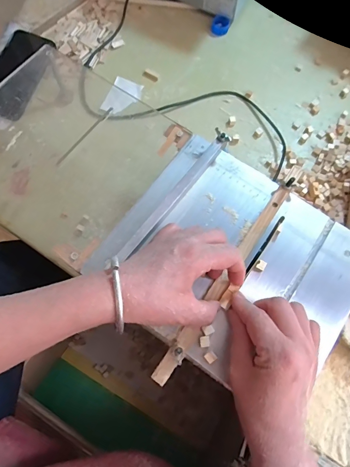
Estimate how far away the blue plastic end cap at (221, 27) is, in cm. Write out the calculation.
Endpoints: (219, 15), (219, 36)
Physical size: about 4.0 cm
Size in pixels = 36 - 15 = 21 px
Focal length: about 330 px
Distance = focal length * physical size / size in pixels = 330 * 4.0 / 21 = 62.9 cm
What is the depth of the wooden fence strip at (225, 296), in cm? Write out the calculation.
Endpoints: (295, 179), (157, 384)
Physical size: about 26.9 cm
Size in pixels = sqrt((295 - 157)^2 + (384 - 179)^2) = 247 px
Distance = focal length * physical size / size in pixels = 330 * 26.9 / 247 = 35.9 cm
